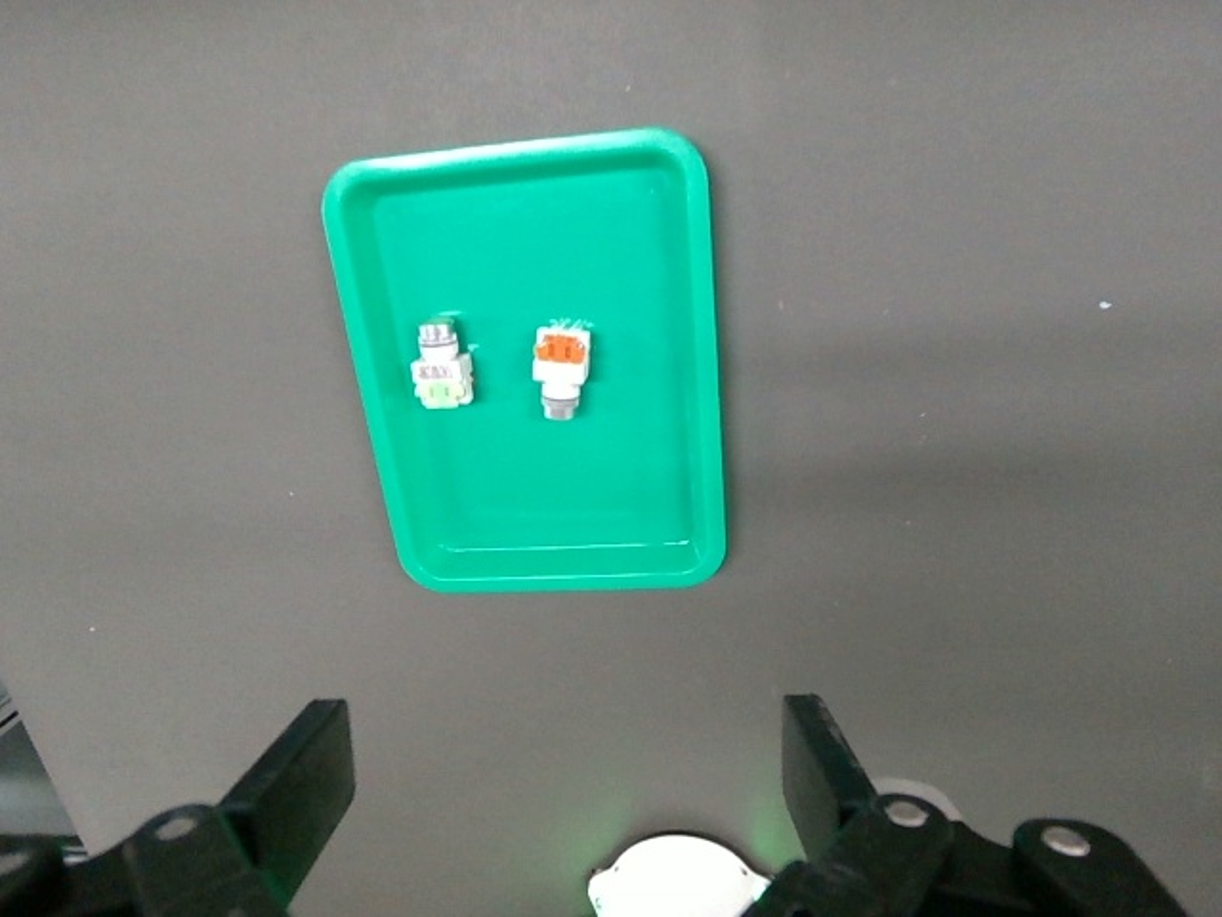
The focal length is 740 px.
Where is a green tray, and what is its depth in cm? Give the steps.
Pixel: (506, 239)
Endpoints: (512, 143), (536, 589)
Size in the image = √((536 − 512)² + (589 − 143)²) = 447 px
True size ≈ 33.3 cm
Distance from the camera = focal length × true size / size in the image = 740 × 33.3 / 447 = 55.1 cm
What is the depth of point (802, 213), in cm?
49.7
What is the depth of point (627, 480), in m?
0.585
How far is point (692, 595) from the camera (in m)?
0.615
